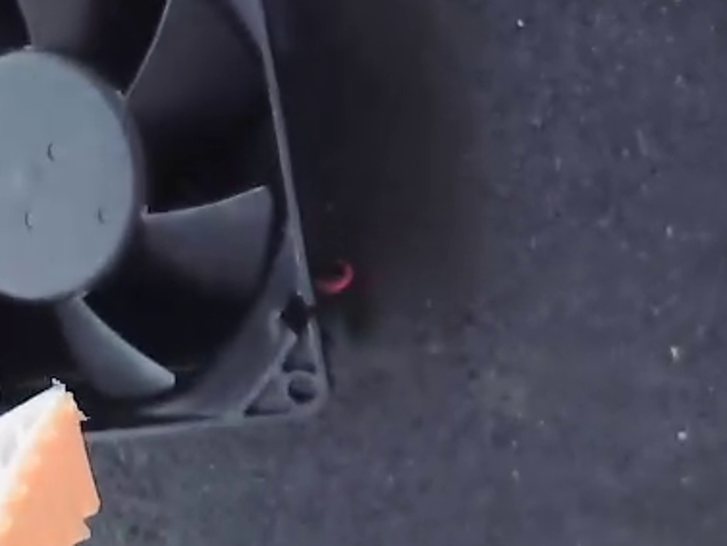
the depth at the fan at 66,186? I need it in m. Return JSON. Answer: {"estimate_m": 0.171}
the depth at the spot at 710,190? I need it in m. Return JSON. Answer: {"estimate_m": 0.193}
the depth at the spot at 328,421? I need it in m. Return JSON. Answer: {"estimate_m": 0.209}
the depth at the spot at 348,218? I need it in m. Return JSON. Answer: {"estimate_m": 0.200}
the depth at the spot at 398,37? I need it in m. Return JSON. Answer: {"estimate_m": 0.192}
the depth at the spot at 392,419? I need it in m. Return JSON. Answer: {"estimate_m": 0.208}
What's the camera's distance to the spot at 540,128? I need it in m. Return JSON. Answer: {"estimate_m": 0.193}
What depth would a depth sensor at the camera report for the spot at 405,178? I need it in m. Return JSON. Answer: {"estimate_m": 0.198}
